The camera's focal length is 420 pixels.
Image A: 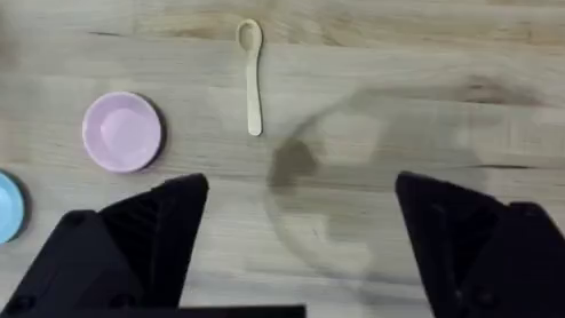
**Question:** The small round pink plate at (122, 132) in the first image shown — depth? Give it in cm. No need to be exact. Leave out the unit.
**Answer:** 42

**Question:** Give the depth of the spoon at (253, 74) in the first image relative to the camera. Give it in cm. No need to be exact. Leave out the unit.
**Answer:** 40

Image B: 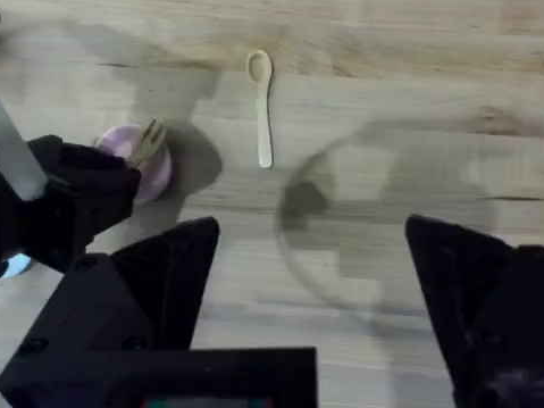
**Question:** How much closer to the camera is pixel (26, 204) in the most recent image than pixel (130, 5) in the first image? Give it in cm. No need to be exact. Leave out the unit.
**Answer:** 14

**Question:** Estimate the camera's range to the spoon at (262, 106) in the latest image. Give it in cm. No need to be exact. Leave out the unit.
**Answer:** 40

